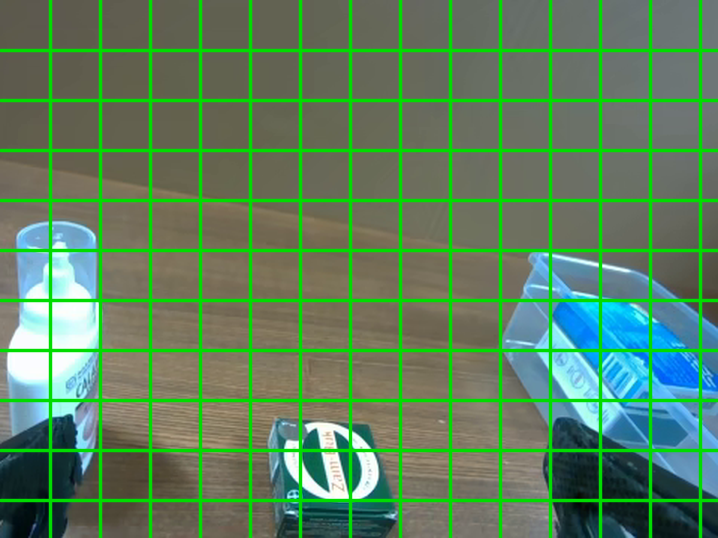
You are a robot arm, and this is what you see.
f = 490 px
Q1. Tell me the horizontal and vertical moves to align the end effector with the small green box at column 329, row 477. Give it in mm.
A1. 8 mm right, 143 mm down

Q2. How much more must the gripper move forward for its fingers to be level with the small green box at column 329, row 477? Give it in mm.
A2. 115 mm

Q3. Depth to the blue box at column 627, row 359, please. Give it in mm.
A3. 347 mm

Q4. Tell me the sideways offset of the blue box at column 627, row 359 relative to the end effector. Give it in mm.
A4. 225 mm right

